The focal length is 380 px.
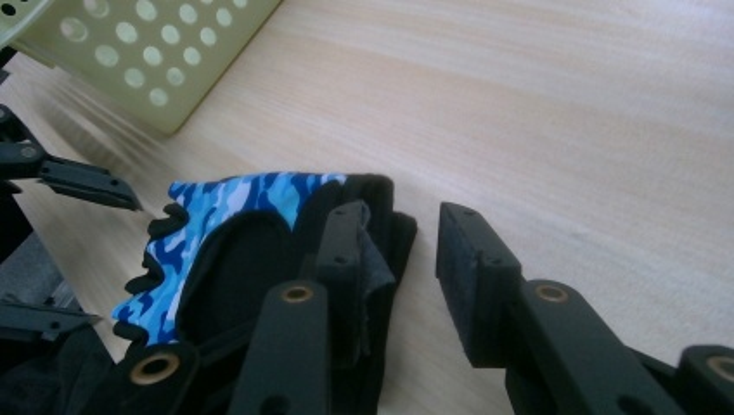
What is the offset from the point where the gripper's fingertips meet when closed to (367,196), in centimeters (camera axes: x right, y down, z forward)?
(-0.8, -1.0, 0.1)

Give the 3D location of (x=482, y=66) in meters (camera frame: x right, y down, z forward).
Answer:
(0.050, -0.061, 0.162)

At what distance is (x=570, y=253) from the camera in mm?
118

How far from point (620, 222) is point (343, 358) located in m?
0.097

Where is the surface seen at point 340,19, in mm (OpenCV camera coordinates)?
(-15, -107, 214)

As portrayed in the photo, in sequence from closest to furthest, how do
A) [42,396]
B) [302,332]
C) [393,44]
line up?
[302,332]
[393,44]
[42,396]

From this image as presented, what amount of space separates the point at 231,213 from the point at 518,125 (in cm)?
11.8

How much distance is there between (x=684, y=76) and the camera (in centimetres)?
12.8

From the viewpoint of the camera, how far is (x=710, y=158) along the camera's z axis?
115mm

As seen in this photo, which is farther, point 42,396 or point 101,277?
point 42,396

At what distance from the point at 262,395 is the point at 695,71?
0.165m

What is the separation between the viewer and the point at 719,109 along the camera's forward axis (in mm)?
120

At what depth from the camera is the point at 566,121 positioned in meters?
0.137

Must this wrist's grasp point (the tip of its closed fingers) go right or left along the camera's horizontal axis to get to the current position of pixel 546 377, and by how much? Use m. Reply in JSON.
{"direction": "right", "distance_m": 0.017}

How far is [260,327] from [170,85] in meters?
0.197

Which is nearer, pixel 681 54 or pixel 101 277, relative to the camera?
pixel 681 54

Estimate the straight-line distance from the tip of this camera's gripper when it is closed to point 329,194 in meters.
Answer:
0.024

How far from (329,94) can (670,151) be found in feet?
0.465

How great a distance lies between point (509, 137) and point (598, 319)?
9.5 centimetres

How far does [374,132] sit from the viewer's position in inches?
6.66

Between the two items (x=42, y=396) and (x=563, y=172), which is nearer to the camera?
(x=563, y=172)

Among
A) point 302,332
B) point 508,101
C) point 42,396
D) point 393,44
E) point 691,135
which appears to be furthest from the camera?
point 42,396

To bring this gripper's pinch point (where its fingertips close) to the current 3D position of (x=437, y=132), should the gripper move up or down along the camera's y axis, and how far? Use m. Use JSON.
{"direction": "up", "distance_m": 0.038}

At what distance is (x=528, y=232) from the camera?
0.413 ft

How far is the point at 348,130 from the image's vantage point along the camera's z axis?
6.91 inches

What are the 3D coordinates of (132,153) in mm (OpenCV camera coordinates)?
(-147, -34, 236)

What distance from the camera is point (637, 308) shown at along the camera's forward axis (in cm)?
10.6
